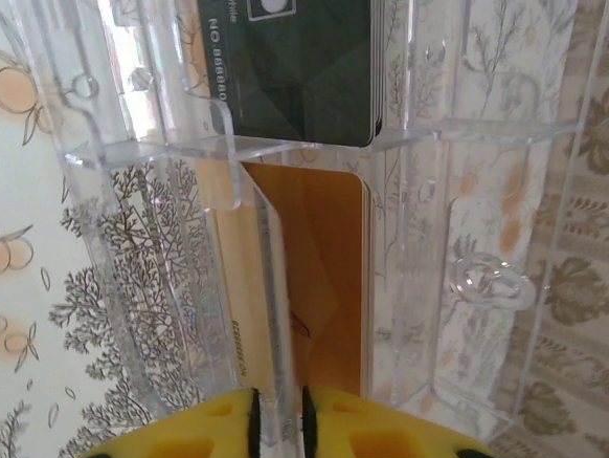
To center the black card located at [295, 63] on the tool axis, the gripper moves 0.3cm to the right and 7.1cm up.
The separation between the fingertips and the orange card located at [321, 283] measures 3.1cm.
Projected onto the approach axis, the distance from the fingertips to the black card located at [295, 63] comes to 3.1cm.
